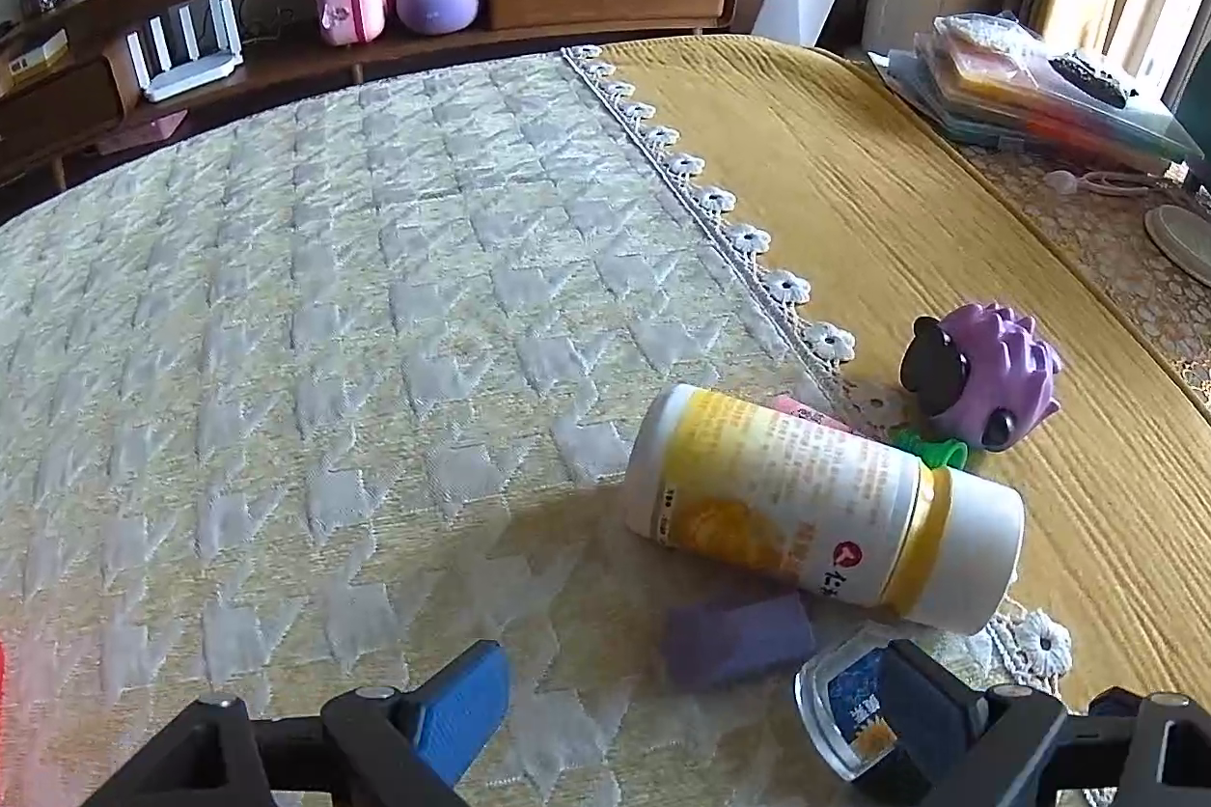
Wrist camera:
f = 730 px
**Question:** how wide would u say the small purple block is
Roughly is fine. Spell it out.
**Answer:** Two centimetres

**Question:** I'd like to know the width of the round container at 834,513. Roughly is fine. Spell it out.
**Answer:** Four centimetres

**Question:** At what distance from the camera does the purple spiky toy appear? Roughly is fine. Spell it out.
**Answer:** Twenty-three centimetres

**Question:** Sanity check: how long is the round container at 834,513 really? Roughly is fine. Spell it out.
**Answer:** Eleven centimetres

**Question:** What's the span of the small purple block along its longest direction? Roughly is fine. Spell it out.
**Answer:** Four centimetres

